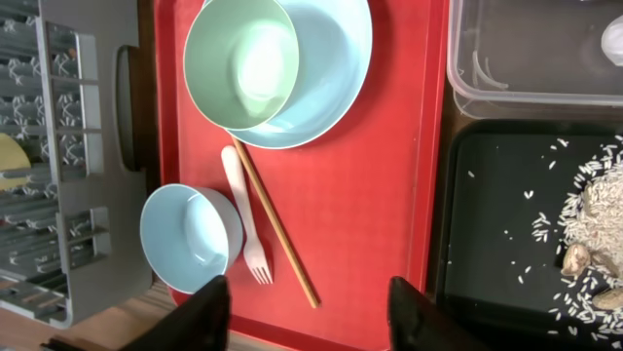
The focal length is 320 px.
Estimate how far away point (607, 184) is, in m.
0.230
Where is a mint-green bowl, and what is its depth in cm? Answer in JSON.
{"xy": [240, 50], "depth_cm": 32.2}
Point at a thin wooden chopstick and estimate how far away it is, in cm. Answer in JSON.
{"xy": [243, 155], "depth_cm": 33.4}
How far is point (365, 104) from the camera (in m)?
0.289
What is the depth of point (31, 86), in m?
0.423
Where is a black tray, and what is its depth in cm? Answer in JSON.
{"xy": [500, 150], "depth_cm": 25.4}
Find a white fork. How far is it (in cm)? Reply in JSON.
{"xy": [254, 250], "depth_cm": 34.2}
